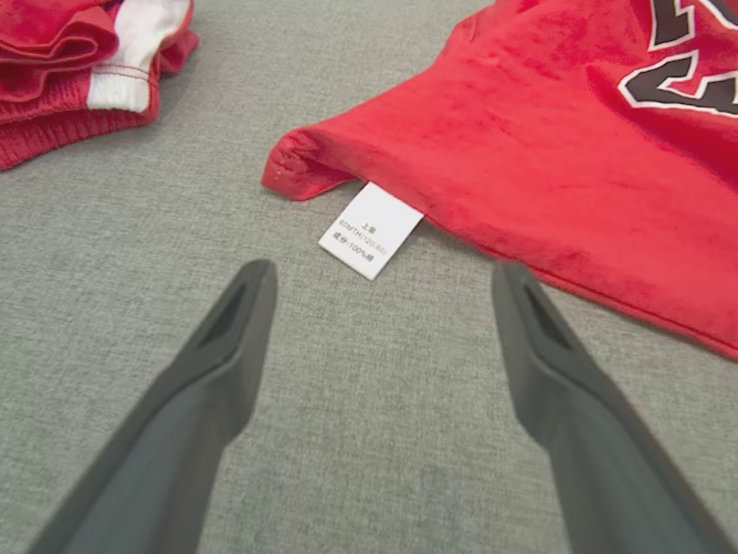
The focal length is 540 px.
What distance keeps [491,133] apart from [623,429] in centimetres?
18.3

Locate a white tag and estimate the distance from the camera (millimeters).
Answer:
(369, 229), 201 millimeters

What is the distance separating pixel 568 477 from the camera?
7.4 centimetres

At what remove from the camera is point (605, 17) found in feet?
0.87

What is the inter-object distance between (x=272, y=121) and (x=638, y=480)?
0.22m

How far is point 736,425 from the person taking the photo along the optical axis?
0.540 ft

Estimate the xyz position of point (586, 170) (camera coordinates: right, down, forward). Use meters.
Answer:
(0.089, -0.044, 0.218)

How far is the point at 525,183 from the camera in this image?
21.2cm

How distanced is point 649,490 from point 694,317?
5.39 inches

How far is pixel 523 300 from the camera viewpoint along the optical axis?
0.307 ft

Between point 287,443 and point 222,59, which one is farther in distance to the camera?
point 222,59

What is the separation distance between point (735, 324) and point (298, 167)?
0.16 metres

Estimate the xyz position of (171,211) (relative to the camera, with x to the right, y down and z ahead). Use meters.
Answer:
(-0.078, -0.026, 0.211)

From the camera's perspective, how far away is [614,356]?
177mm

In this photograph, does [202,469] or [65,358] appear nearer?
[202,469]

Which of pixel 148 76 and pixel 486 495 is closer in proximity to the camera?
pixel 486 495

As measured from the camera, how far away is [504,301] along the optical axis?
9.8cm

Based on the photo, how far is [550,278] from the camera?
0.19 meters
